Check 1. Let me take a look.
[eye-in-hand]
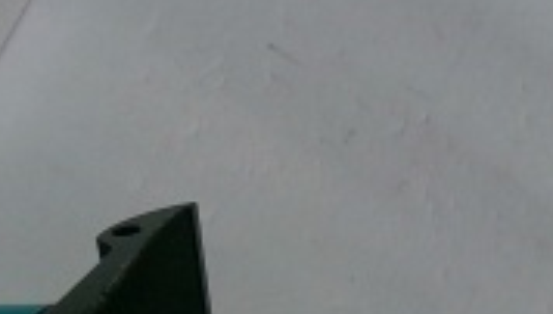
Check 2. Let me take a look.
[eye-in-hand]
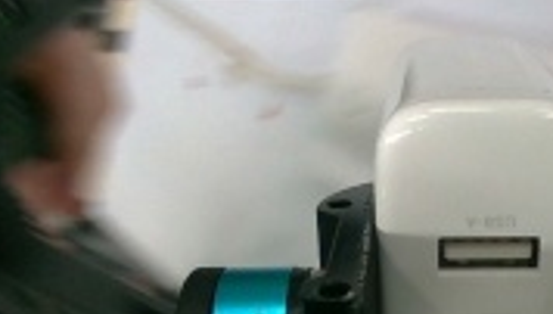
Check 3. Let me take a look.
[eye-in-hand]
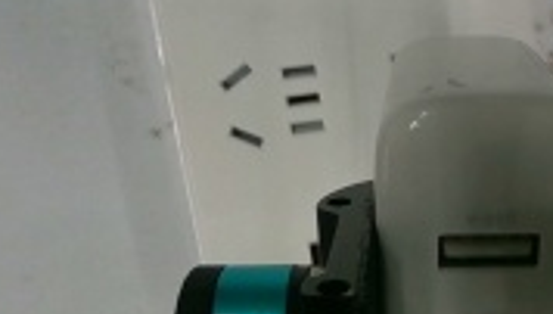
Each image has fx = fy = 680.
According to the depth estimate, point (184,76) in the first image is 273 mm from the camera.
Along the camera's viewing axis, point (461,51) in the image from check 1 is 256 mm out.
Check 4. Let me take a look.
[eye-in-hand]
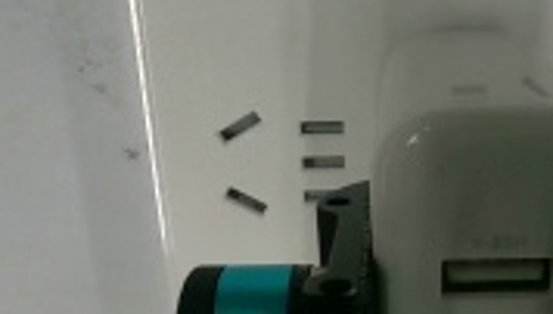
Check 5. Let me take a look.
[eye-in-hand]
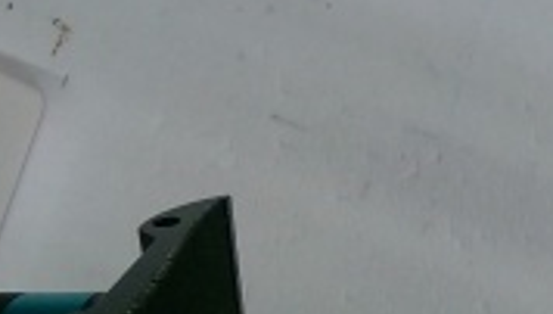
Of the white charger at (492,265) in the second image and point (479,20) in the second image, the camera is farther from point (479,20) in the second image.
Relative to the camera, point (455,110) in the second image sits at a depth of 87 mm.
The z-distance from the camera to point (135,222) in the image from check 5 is 276 mm.
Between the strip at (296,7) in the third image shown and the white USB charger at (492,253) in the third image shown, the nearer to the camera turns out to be the white USB charger.
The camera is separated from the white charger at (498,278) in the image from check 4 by 85 mm.
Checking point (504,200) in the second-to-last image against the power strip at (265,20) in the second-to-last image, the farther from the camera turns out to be the power strip at (265,20) in the second-to-last image.
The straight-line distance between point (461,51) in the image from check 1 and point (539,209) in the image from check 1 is 68 mm.
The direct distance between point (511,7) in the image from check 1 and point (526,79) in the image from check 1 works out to 28 mm.
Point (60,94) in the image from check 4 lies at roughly 155 mm from the camera.
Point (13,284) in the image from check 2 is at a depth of 154 mm.
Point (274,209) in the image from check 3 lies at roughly 166 mm from the camera.
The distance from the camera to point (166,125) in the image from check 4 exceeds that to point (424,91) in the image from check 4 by 40 mm.
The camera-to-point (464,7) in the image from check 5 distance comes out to 262 mm.
